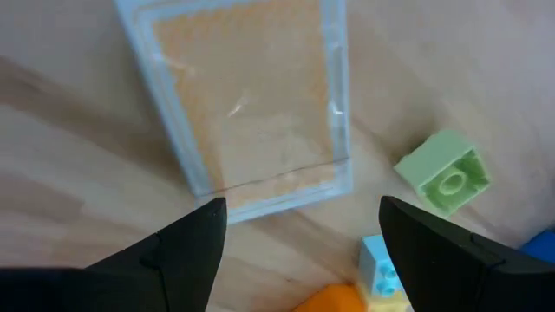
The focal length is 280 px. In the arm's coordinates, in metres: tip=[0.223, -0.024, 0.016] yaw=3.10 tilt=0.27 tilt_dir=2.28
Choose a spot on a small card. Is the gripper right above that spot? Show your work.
Small card: pixel (252, 104)
Where the gripper would land: (291, 170)
Offset right in the picture: about -0.016 m
Offset up in the picture: about 0.033 m
Picture right, in the arm's axes = (cos(yaw), sin(yaw)) = (cos(3.10), sin(3.10)) = (-0.999, 0.042)
Picture up, in the arm's axes = (-sin(yaw), cos(yaw)) = (-0.042, -0.999)
Move = offset right * picture right + offset up * picture up = -0.016 * (-0.999, 0.042) + 0.033 * (-0.042, -0.999) = (0.015, -0.034) m
Goal = tip + move = (0.223, -0.024) + (0.015, -0.034) = (0.238, -0.058) m
Distance to move = sqrt(0.015^2 + (-0.034)^2) = 0.037 m
Lined up (within 0.02 m)? 0.037 >= 0.02, so no
